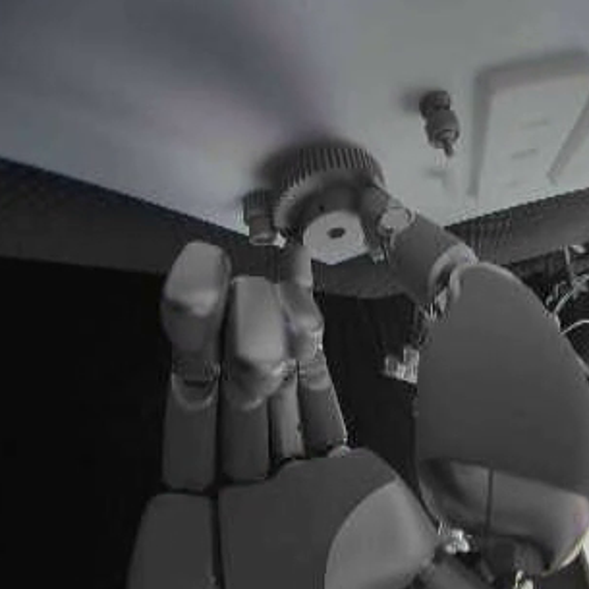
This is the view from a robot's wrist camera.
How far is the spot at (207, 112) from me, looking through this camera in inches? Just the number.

3.4

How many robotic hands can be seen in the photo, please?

One

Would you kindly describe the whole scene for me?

A grey robotic hand reaches towards a pale surface, with its fingers and thumb around a round, toothed part. A couple of smaller dark, ridged pieces are nearby, and a pale, flat shape with raised edges is at the upper right. The area beyond the surface is mostly dark, with some wires at the right.

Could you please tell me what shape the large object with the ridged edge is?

Round, like a thick disc

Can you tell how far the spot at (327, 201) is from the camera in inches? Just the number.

4.5

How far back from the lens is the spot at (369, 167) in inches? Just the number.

4.3

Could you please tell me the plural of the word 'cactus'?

Cacti or cactuses

